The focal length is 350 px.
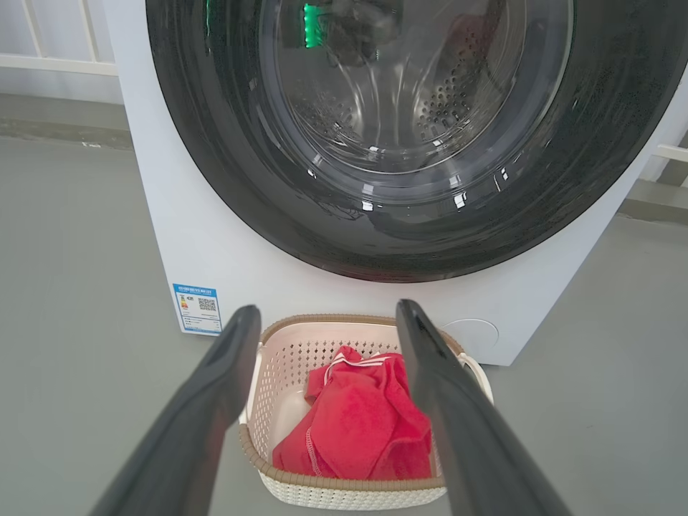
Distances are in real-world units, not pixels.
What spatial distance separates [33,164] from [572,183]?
117.7 cm

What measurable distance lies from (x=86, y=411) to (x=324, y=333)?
34.1 centimetres

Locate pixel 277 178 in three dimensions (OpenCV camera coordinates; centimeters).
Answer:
(-7.2, -8.7, 37.6)

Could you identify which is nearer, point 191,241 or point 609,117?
point 609,117

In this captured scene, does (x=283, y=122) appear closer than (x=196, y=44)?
No

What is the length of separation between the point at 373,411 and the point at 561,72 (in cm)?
37.6

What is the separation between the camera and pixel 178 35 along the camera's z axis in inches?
11.26

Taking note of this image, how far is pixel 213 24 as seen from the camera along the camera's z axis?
0.949ft

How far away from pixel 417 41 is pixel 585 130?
0.180 metres

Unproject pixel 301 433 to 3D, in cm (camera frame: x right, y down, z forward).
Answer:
(-4.8, 19.7, 39.5)

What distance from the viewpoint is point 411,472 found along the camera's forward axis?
380 millimetres

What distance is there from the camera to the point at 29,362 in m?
0.503

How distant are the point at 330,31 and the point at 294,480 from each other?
41.6cm

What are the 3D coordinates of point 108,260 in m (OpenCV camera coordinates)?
(-0.467, 0.005, 0.678)

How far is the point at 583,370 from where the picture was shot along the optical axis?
2.029 ft

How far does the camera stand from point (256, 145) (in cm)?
36.0

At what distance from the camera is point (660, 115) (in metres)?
0.300

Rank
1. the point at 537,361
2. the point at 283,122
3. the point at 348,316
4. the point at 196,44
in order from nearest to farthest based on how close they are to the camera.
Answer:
the point at 196,44 < the point at 283,122 < the point at 348,316 < the point at 537,361

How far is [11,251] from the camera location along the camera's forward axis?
64.9 centimetres

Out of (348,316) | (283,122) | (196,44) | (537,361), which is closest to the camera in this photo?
(196,44)

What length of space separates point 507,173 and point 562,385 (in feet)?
1.366

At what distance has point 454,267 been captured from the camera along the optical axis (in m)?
0.416
